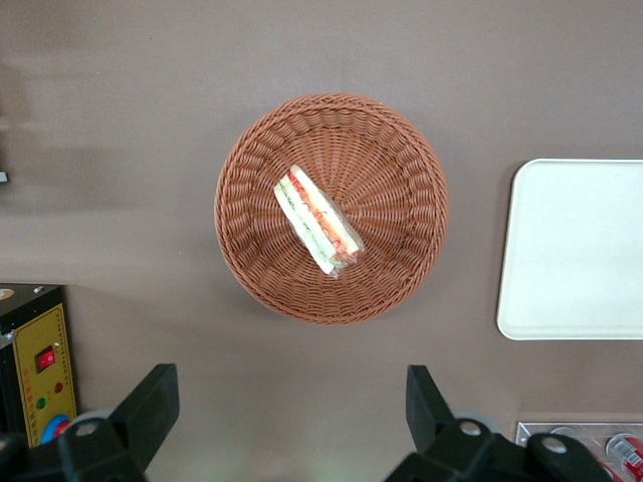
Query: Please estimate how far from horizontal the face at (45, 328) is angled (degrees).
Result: 88
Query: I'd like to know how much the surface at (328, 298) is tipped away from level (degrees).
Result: 54
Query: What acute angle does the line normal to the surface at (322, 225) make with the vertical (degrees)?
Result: 39
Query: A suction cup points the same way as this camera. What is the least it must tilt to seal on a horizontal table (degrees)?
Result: 12
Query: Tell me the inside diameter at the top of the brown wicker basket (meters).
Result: 0.27
